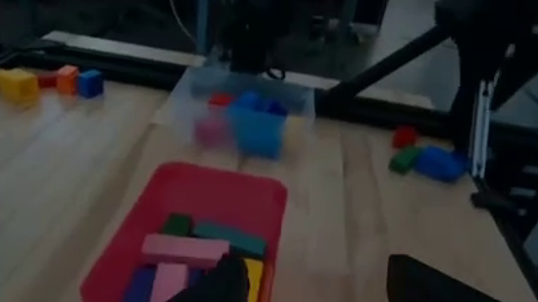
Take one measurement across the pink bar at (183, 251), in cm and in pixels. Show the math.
True span ≈ 7.0 cm
Endpoints: (142, 248), (222, 255)
Apparent span = √((222 - 142)² + (255 - 248)²) = 80 px
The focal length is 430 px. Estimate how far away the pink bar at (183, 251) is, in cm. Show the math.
Distance from the camera = focal length · true span / apparent span = 430 · 7.0 / 80 = 37.6 cm
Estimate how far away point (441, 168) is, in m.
0.602
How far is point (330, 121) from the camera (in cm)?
71.0
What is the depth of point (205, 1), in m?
2.932
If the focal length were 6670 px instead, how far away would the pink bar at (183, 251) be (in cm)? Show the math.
Distance from the camera = focal length · true span / apparent span = 6670 · 7.0 / 80 = 583.6 cm
